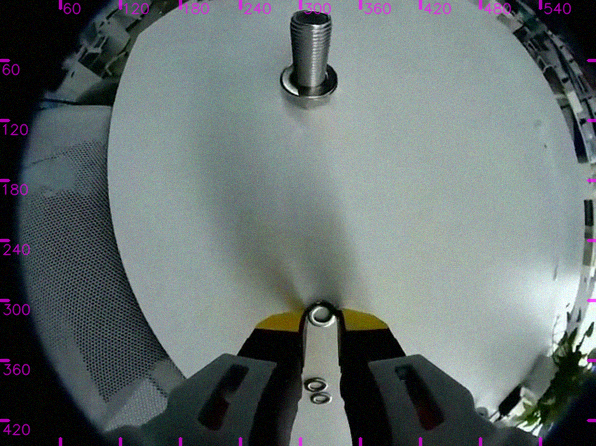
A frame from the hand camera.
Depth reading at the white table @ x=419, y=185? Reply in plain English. It's 119 mm away.
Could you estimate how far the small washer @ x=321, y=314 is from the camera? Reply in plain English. The small washer @ x=321, y=314 sits about 118 mm away.
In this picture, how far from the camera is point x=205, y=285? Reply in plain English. The camera is 117 mm from point x=205, y=285.
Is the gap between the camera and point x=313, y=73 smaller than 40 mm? Nope
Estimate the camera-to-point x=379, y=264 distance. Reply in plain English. I'd say 120 mm.
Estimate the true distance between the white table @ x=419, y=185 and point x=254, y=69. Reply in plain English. Somewhere around 150 mm.
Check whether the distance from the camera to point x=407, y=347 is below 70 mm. Nope
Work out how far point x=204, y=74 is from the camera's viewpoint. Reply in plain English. About 111 mm.
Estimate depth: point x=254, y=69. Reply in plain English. I'd say 113 mm.
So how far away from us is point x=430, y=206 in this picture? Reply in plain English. I'd estimate 119 mm.
